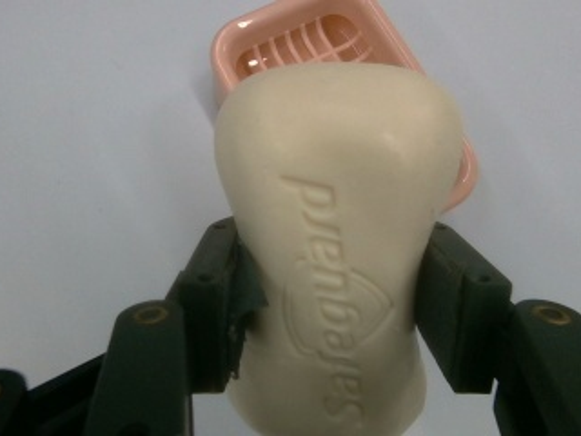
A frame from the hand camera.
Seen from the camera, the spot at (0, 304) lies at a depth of 7.0 inches.
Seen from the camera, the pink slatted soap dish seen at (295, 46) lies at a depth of 7.6 inches.
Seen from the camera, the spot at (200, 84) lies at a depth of 8.0 inches.
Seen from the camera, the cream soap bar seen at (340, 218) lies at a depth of 3.0 inches.
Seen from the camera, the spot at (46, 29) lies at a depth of 8.0 inches.
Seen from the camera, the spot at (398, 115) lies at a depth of 2.9 inches.
